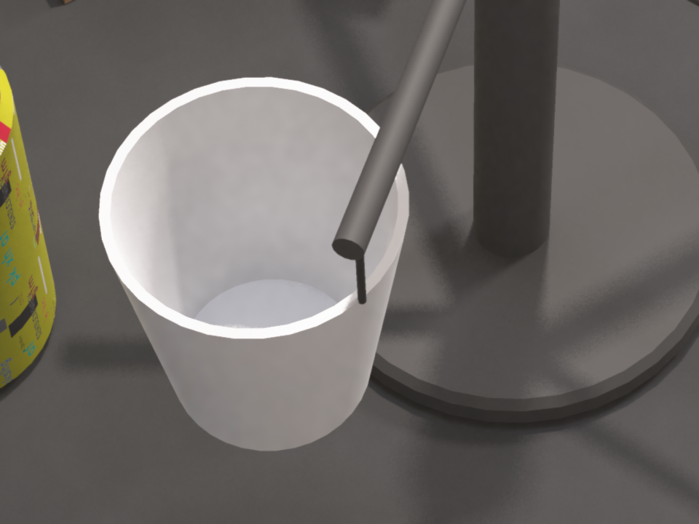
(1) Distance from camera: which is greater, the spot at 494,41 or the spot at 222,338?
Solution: spot at 494,41
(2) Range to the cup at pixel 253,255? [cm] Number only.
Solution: 90.5
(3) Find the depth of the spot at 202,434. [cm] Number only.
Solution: 101.9
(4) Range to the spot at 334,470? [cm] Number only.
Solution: 101.0
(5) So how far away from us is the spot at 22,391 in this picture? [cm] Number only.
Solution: 103.0
